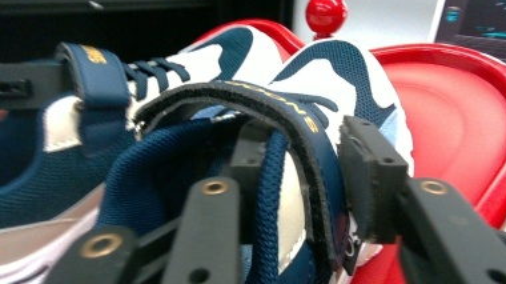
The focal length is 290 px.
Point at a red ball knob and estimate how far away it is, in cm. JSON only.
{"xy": [325, 10], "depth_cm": 21.1}
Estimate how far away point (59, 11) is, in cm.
86.1
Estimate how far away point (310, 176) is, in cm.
8.2
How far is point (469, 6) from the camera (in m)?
1.208
